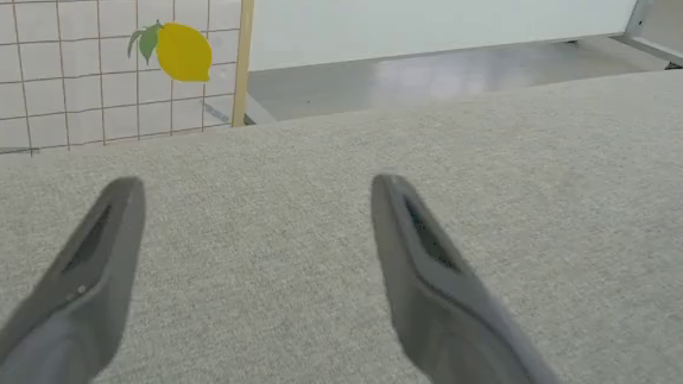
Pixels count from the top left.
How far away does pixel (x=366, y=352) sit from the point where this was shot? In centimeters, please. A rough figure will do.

19 cm

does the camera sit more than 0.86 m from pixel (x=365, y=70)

yes

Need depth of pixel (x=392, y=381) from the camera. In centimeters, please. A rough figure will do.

18 cm

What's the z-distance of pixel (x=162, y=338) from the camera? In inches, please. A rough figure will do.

7 in

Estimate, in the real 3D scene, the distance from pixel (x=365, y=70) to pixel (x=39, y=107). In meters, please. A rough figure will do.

0.67 m

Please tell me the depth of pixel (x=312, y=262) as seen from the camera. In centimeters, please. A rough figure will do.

22 cm

